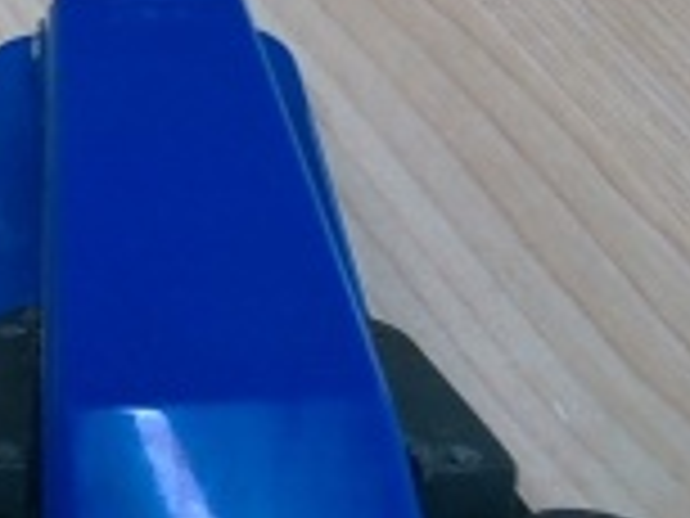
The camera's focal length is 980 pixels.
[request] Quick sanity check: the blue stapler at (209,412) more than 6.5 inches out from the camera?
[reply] No
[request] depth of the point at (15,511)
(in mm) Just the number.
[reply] 71
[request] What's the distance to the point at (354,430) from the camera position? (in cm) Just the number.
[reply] 7.6
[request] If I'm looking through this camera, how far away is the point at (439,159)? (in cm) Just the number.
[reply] 15.8
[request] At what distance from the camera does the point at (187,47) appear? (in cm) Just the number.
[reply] 11.1
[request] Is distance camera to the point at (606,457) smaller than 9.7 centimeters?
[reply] No
